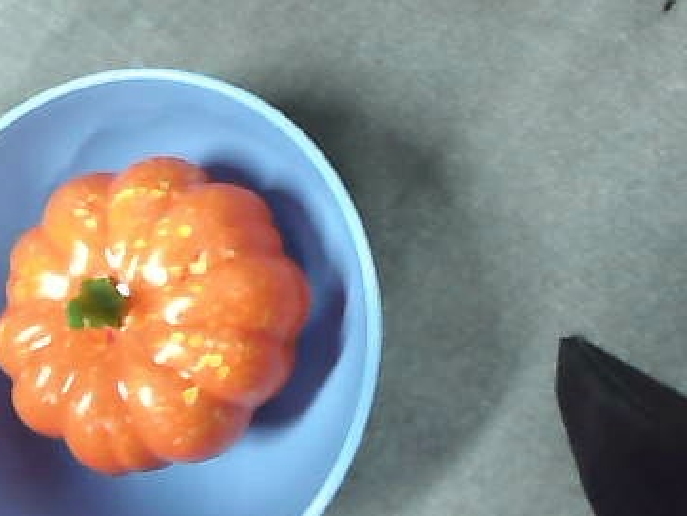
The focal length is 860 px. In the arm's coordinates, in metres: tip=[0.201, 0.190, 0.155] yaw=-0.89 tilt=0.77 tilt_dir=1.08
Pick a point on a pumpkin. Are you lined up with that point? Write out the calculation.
Pumpkin: pixel (149, 313)
Where the gripper would land, going straight down: (368, 399)
Offset right in the image ≈ -0.052 m
Offset up in the image ≈ 0.020 m
Image right, in the arm's axes = (cos(yaw), sin(yaw)) = (cos(-0.89), sin(-0.89)) = (0.629, -0.777)
Image up, in the arm's axes = (-sin(yaw), cos(yaw)) = (0.777, 0.629)
Move = offset right × image right + offset up × image up = -0.052 × (0.629, -0.777) + 0.020 × (0.777, 0.629) = (-0.017, 0.053) m
New position = tip + move = (0.201, 0.190) + (-0.017, 0.053) = (0.184, 0.243) m
Distance to move = √((-0.017)² + 0.053²) = 0.056 m
Lined up (within 0.02 m)? 0.056 ≥ 0.02, so no
